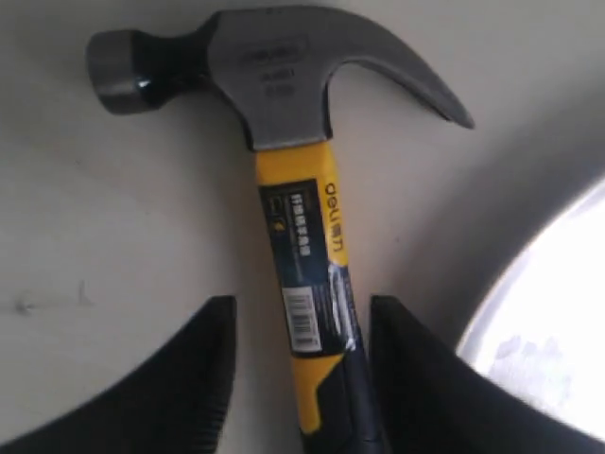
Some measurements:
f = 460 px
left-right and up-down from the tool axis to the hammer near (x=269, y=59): 1 centimeter left, 6 centimeters up
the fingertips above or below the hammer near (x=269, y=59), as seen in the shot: below
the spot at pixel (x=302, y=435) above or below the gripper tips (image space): below
